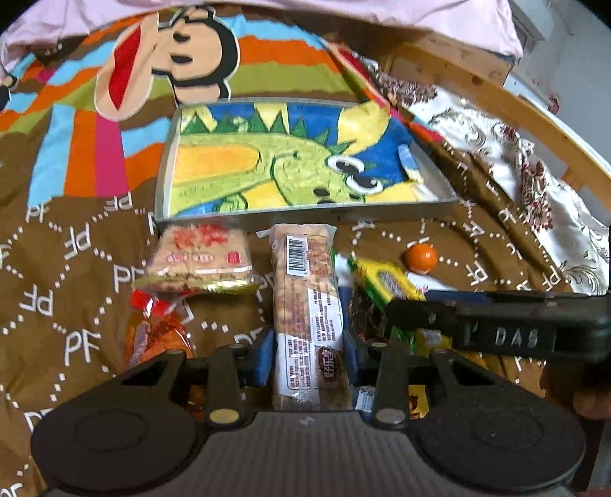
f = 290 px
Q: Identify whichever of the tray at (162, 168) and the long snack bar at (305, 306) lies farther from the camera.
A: The tray.
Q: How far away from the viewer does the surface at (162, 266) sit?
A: 17.7 cm.
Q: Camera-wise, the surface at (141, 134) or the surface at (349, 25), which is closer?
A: The surface at (141, 134).
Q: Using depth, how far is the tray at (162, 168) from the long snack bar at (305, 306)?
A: 24.1 cm.
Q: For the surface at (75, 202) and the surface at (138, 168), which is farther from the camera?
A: The surface at (138, 168).
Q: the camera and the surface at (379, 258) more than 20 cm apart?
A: Yep.
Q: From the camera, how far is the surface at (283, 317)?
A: 14.8 cm.
